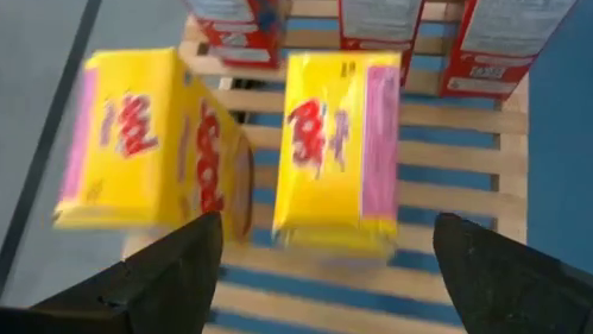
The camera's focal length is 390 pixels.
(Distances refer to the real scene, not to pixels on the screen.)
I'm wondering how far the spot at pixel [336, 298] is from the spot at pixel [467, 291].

around 17.3 centimetres

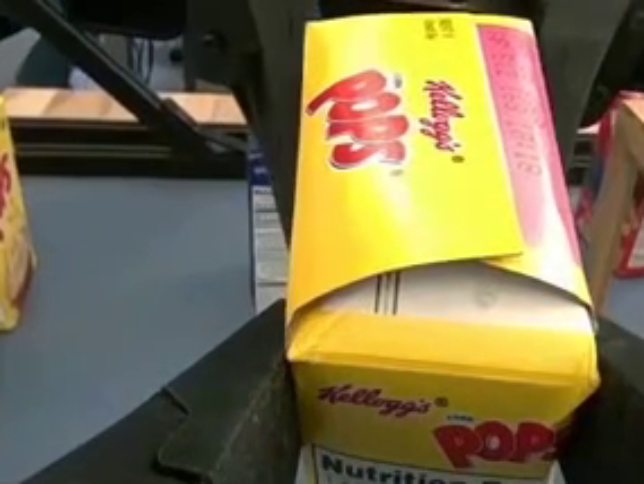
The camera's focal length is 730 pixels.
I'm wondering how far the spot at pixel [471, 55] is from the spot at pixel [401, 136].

around 2.1 centimetres

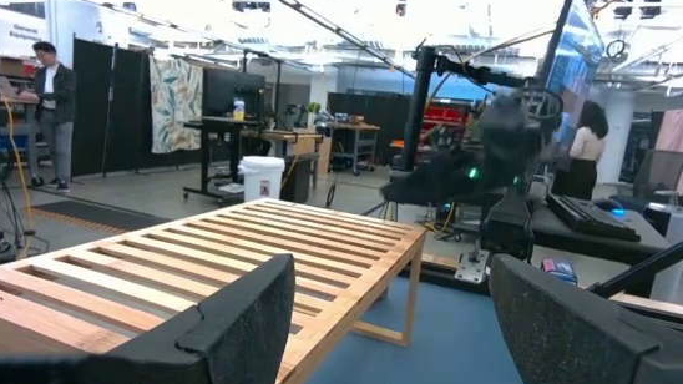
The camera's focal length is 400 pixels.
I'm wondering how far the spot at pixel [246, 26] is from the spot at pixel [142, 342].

around 572.7 centimetres

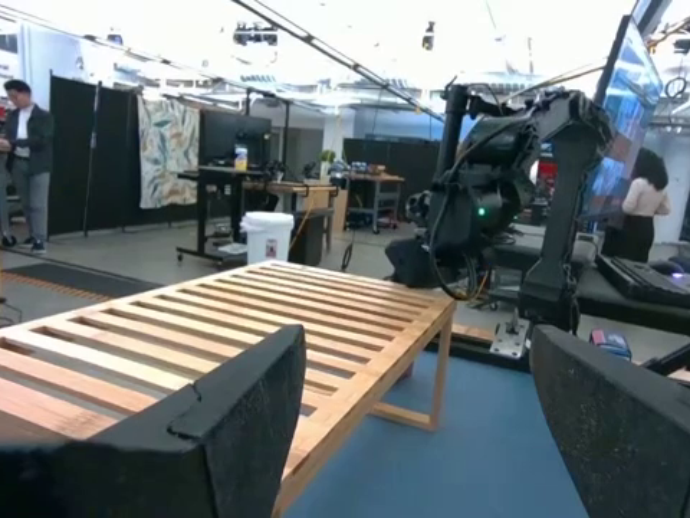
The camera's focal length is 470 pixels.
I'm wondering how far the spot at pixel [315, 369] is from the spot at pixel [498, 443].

around 32.2 centimetres

